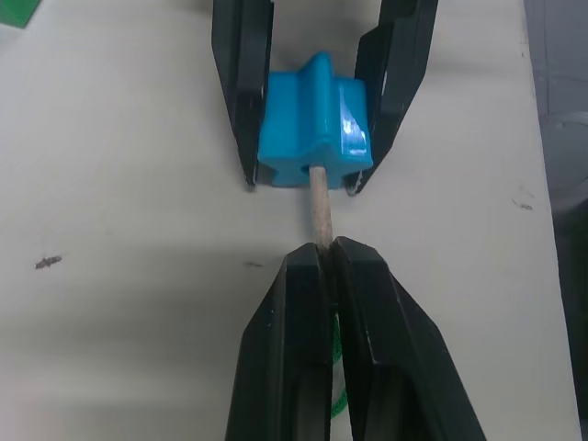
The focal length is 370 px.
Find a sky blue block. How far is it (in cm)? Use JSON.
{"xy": [315, 123], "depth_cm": 9.7}
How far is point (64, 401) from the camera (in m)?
0.10
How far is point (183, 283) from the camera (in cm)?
11.3
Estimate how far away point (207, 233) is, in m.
0.12
